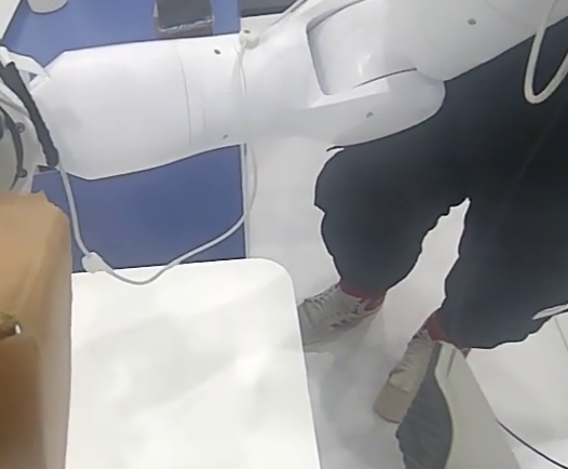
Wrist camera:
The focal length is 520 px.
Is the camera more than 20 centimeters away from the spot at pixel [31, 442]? no
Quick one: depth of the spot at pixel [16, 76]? 28.6 centimeters
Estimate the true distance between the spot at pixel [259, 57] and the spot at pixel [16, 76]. 16.9 centimeters
